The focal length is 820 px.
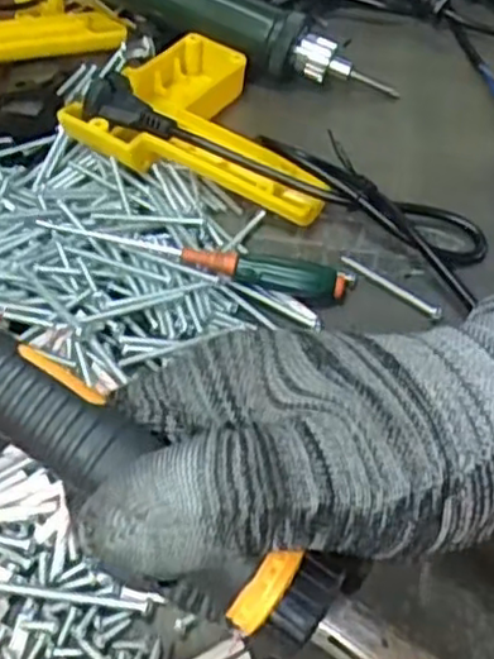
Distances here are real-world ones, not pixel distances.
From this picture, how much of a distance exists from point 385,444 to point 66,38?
0.450 meters

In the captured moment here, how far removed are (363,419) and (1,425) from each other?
8.3cm

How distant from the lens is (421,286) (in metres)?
0.382

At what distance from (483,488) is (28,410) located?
10.7 centimetres

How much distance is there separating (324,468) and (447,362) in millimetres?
50

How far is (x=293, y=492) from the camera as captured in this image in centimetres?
17.2

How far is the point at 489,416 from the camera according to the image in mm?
198

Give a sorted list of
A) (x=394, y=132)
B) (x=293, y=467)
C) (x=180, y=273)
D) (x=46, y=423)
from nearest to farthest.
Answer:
(x=293, y=467) → (x=46, y=423) → (x=180, y=273) → (x=394, y=132)

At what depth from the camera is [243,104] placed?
1.643 feet

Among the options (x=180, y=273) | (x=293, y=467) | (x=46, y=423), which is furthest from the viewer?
(x=180, y=273)

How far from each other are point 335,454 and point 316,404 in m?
0.015

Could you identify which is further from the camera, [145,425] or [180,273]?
[180,273]

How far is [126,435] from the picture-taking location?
196 millimetres

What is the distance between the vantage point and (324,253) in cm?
40.2

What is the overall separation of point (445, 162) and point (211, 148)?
13.1cm

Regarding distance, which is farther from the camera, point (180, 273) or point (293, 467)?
point (180, 273)

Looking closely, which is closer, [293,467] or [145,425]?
[293,467]

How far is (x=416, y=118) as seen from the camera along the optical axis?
47.3 cm

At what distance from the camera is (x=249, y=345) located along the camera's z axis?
202 mm

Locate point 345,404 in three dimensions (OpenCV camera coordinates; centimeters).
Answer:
(2.2, 1.7, 18.6)

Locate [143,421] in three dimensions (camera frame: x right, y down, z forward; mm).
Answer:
(-25, 22, 202)

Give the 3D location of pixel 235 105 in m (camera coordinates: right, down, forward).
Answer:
(-0.007, -0.139, 0.500)

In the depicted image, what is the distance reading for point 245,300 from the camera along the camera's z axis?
38.3 centimetres
